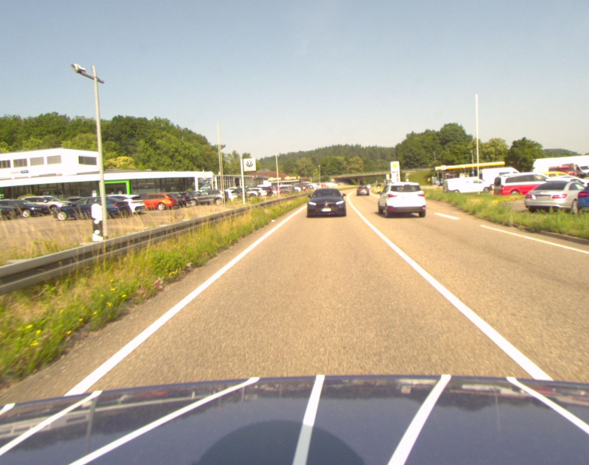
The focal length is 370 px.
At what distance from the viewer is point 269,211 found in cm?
1956

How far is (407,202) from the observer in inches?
557

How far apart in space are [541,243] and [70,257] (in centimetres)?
1050

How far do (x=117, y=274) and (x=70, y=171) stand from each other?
241ft

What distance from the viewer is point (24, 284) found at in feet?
14.5

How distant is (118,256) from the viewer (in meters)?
6.33

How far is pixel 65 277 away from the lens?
511 centimetres

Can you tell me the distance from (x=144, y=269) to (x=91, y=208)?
21346 mm

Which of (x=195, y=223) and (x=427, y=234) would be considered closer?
(x=195, y=223)

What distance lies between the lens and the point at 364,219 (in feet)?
58.4

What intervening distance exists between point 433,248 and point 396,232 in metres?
3.02

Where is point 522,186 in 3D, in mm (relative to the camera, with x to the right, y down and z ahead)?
(17997, -3569, 27693)

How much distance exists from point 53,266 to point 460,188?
3989 cm

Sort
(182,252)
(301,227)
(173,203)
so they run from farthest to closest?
1. (173,203)
2. (301,227)
3. (182,252)

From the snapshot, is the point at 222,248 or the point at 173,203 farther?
the point at 173,203

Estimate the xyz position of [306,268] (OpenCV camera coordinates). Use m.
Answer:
(0.28, 0.71, 7.76)

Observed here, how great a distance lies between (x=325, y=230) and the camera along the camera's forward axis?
45.0 feet

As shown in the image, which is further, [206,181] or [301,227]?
[206,181]

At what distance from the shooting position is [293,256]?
9080 millimetres

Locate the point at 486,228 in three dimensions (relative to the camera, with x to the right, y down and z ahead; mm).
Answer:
(6960, -169, 12972)

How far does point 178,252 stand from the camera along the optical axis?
25.4ft

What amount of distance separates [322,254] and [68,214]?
852 inches

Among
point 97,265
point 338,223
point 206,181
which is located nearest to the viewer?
point 97,265
